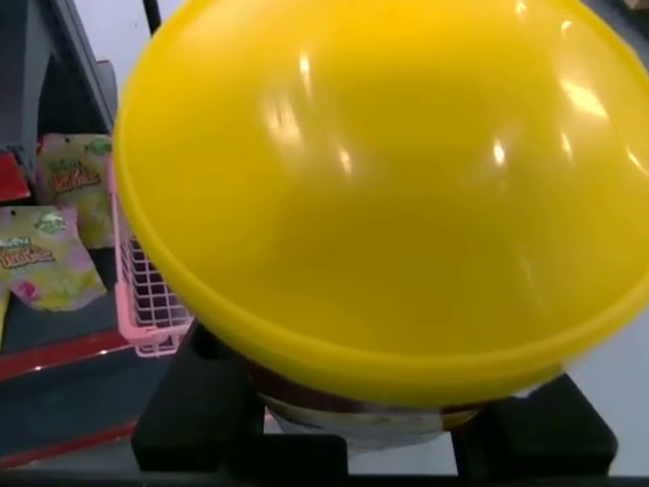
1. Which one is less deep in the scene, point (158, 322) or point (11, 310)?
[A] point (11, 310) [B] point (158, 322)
B
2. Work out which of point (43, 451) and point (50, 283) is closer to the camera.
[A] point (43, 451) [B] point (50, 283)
B
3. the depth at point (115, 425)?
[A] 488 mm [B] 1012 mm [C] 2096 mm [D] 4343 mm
B
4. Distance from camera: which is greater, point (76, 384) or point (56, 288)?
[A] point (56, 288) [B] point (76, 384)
B
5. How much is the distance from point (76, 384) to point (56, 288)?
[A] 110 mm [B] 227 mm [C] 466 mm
C
